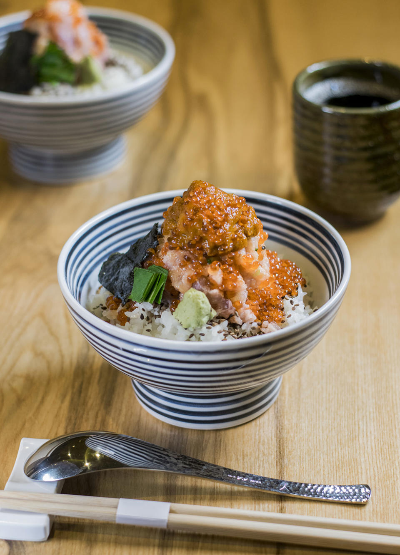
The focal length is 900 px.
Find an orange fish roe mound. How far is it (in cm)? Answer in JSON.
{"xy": [224, 256], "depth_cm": 44.6}
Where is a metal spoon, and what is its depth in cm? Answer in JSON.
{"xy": [163, 459], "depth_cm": 42.9}
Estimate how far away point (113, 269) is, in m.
0.477
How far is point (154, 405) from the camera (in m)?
0.468
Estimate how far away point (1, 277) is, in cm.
58.6
